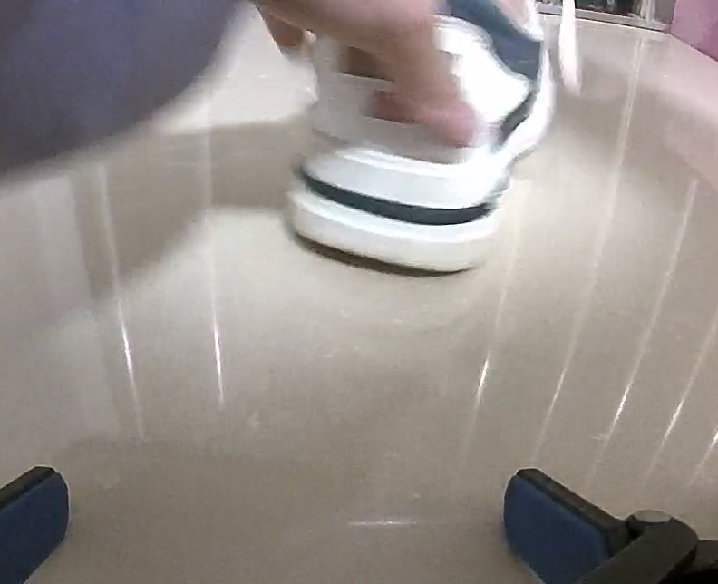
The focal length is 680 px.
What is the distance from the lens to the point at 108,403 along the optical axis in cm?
17.4

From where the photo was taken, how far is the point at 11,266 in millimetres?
226

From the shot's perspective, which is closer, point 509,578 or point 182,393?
point 509,578

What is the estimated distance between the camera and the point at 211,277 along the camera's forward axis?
0.229 metres

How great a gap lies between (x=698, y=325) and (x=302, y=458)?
0.517 ft

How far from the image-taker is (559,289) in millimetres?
239

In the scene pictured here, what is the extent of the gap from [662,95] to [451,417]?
0.407m

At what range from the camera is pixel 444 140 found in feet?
0.700

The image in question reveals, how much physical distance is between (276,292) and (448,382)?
0.067 metres

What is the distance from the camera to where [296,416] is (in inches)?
6.99

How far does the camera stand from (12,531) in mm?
101

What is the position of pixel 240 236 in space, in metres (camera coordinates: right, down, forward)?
(-0.045, -0.021, 0.251)

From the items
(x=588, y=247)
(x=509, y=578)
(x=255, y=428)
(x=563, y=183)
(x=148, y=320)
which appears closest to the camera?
(x=509, y=578)

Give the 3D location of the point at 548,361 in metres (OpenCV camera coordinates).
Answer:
(0.060, 0.021, 0.205)

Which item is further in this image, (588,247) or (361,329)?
(588,247)

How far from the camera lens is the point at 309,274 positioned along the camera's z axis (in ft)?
0.769

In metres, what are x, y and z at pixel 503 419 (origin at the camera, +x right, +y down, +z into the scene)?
(0.041, 0.035, 0.183)

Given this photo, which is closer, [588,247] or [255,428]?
[255,428]

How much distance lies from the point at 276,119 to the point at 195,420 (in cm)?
22.1

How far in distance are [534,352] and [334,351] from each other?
64 millimetres

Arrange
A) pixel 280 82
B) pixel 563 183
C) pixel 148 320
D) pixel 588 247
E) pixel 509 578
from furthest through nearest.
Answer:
pixel 280 82
pixel 563 183
pixel 588 247
pixel 148 320
pixel 509 578

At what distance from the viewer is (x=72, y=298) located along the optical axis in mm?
212

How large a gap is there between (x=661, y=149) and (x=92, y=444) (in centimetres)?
35.4
